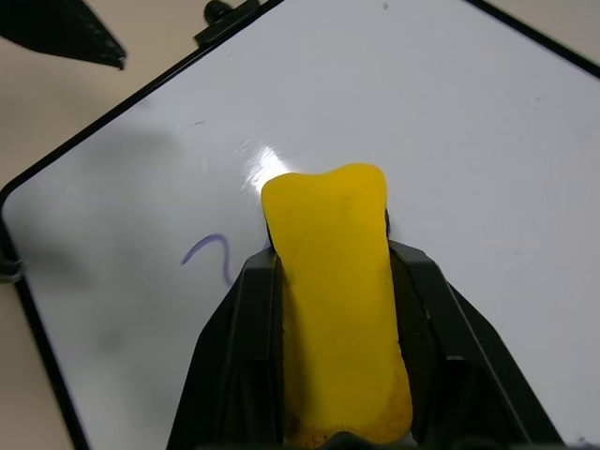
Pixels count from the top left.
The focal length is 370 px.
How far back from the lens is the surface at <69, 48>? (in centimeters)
11.1

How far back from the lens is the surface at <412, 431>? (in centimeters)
7.5

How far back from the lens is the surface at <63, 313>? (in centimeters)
12.2

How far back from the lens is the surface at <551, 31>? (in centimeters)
13.6

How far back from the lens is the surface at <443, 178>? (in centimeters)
12.1

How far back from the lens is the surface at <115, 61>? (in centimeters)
11.5

